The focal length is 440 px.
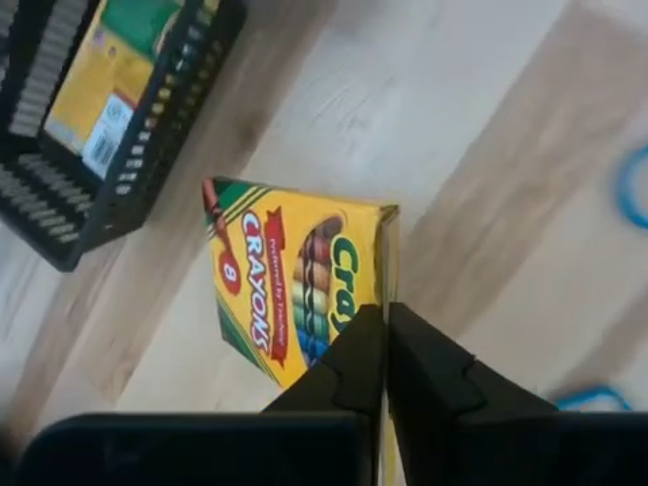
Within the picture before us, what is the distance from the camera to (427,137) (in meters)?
0.192

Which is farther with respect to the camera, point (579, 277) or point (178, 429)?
point (579, 277)

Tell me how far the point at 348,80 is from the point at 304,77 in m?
0.022

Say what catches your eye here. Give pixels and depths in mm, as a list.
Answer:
- wooden table (504, 176): 183 mm
- yellow-and-green crayon pack (296, 282): 137 mm

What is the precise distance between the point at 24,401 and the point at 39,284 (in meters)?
0.082

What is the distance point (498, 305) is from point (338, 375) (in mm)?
142

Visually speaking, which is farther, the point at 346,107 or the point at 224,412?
the point at 224,412

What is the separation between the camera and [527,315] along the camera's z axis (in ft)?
0.604

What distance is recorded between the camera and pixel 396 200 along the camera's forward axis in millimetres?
200

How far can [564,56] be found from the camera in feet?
0.560

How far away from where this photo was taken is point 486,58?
0.594 feet

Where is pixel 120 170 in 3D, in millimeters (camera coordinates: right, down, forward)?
(-86, -31, 190)

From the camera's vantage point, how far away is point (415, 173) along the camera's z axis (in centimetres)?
19.5

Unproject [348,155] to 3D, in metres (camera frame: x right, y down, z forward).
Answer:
(0.012, -0.041, 0.205)

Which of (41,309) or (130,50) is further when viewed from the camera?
(41,309)

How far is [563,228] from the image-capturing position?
17.6 cm

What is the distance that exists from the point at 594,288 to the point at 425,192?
0.265ft

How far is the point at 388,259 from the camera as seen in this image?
0.107 metres
